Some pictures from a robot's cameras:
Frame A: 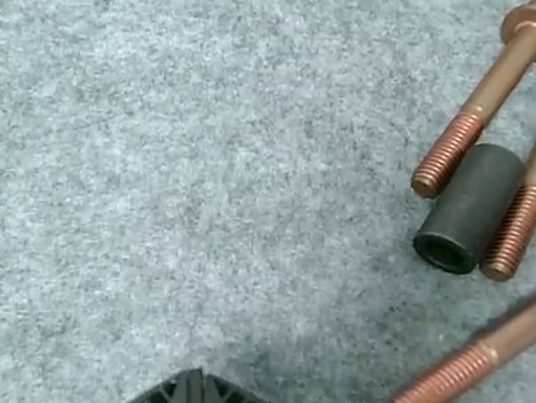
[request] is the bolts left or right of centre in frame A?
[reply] right
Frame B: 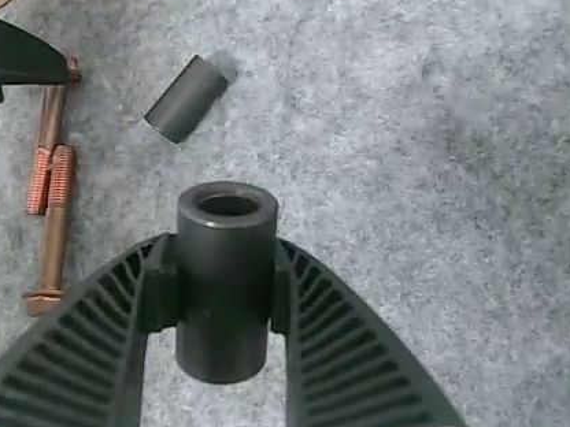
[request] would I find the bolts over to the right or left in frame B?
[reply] left
